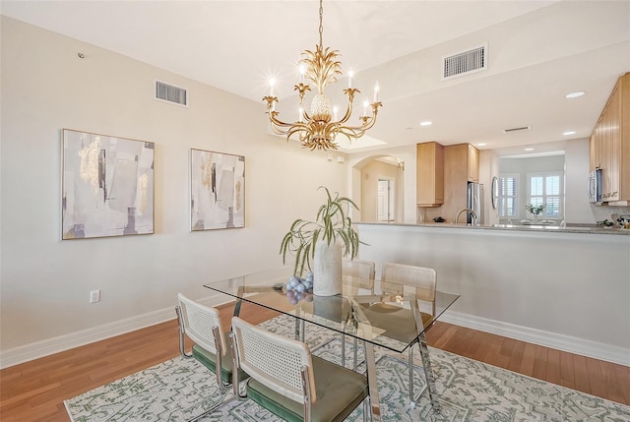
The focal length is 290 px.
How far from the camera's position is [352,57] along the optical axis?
9.96 feet

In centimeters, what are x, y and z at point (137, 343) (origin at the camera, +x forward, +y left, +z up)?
(286, 173, -129)

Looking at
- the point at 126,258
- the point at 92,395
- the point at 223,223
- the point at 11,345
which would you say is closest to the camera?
the point at 92,395

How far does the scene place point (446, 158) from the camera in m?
5.74

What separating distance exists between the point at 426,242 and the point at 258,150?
271 cm

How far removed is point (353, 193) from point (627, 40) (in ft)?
15.5

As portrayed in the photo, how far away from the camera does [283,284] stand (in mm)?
2297

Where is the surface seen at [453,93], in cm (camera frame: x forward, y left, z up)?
(295, -139, 117)

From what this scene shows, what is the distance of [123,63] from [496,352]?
461cm

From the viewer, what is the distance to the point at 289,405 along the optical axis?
129 centimetres

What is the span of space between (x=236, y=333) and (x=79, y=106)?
9.25 feet

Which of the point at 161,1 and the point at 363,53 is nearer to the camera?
the point at 161,1

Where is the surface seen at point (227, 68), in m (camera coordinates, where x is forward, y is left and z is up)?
(3.36, 0.99, 1.63)

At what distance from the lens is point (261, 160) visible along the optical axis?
4.50 m

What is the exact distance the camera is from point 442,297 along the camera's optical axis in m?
2.06

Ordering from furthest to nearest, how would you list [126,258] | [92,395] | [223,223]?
[223,223], [126,258], [92,395]

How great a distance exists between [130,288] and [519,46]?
4316mm

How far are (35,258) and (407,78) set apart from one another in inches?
152

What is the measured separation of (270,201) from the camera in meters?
4.68

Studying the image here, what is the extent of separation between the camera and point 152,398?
203 centimetres

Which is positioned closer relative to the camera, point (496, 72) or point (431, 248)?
point (496, 72)

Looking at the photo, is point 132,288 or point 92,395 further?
point 132,288

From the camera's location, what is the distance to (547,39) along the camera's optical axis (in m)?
2.29
